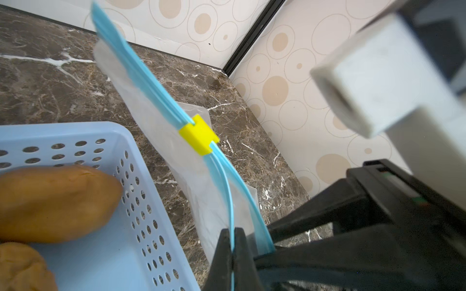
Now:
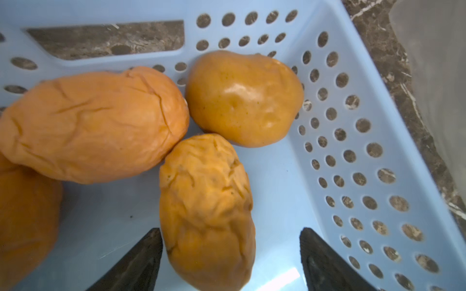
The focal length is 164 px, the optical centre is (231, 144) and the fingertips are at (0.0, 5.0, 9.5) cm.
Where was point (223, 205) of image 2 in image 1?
out of view
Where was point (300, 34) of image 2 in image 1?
[114, 148]
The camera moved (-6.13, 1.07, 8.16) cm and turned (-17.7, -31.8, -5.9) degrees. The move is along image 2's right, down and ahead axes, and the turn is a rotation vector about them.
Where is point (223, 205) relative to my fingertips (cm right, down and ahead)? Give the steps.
Same point in image 1: out of view, so can't triangulate
Depth by eye ≈ 8.2 cm
Right of the camera ≈ -0.4 cm
Down from the camera ≈ 2.8 cm
Offset = (right, down, depth) − fingertips = (-0.4, 2.8, 8.2) − (0.0, 5.0, 9.5) = (-0.4, -2.2, -1.3) cm
Between the fingers? no
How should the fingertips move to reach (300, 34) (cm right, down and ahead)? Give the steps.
Same point in image 1: (114, 148)
Lens distortion: small
Corrected for the turn = (114, 148) rotated by (17.7, 31.8, 5.9) degrees = (221, 93)
Disparity in x = 221 − 300 = -79 px
Pixels from centre = 221 − 231 = -10 px
Depth = (focal length × move right − pixels from centre × move ahead) ÷ disparity = (164 × (-6.13) − (-10) × 8.16) ÷ (-79) = (-1005.32 − (-81.6)) ÷ (-79) = -923.72 ÷ (-79) = 11.7 cm
Right of the camera ≈ 5.0 cm
Down from the camera ≈ -7.4 cm
Offset = (right, down, depth) − fingertips = (5.0, -7.4, 11.7) − (0.0, 5.0, 9.5) = (5.0, -12.4, 2.2) cm
Between the fingers? no
